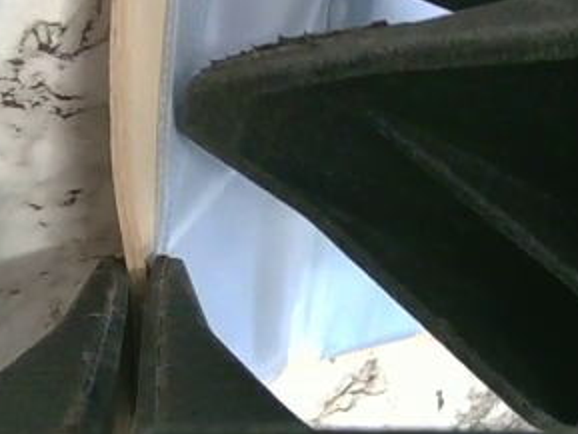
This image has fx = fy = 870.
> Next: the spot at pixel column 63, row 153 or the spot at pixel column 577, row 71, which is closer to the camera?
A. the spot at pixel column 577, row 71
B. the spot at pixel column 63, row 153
A
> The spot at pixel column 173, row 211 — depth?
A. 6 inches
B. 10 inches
A
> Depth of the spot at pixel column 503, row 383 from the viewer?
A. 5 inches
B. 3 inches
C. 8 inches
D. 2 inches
A
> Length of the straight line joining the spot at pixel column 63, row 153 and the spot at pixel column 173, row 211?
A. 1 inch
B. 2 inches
A
